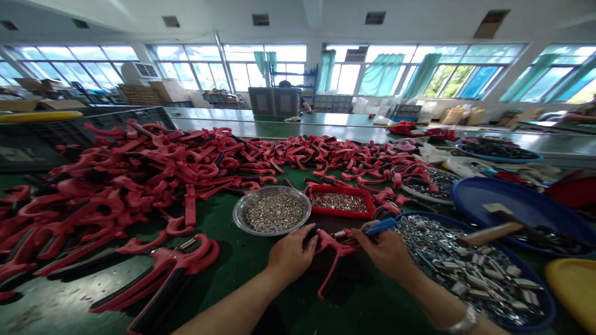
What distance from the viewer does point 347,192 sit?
46.6 cm

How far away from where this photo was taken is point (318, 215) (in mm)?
370

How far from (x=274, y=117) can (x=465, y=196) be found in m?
1.93

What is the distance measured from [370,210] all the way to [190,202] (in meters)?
0.49

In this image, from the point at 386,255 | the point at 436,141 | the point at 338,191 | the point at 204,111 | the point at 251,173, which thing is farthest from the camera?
the point at 204,111

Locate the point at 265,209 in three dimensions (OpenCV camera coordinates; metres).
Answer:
(-0.100, 0.144, 0.390)

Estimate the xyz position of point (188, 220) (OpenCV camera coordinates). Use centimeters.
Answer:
(-28.0, 16.6, 35.5)

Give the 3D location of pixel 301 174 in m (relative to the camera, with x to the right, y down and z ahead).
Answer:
(-0.004, 0.030, 0.592)

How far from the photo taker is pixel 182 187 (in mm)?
444

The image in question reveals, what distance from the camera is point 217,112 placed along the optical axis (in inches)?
265.82

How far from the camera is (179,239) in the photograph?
328mm

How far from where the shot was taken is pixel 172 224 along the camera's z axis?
34.3 centimetres

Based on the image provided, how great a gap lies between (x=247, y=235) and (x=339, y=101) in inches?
215.31

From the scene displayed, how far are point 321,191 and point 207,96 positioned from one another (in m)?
6.53

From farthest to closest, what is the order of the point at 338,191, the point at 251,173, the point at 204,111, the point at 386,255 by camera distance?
the point at 204,111 > the point at 251,173 > the point at 338,191 > the point at 386,255

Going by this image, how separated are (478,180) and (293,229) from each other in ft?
2.06

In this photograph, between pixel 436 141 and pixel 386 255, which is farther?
pixel 436 141

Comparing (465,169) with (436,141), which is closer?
(465,169)

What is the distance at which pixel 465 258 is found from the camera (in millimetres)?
298

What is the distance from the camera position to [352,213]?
37.3 cm

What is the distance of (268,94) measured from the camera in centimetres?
166.2

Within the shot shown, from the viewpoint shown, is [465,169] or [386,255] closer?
[386,255]

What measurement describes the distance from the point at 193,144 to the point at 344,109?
5307 millimetres
